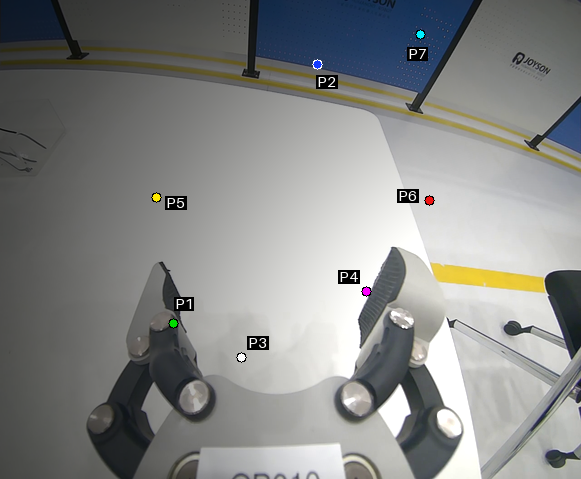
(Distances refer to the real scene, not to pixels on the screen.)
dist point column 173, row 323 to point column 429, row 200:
1.615 m
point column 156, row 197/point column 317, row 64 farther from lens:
Point column 317, row 64
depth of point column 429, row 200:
1.349 m
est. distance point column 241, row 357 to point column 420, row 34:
2.220 m
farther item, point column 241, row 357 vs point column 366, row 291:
Point column 366, row 291
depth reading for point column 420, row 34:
1.408 m
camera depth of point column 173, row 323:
0.080 m
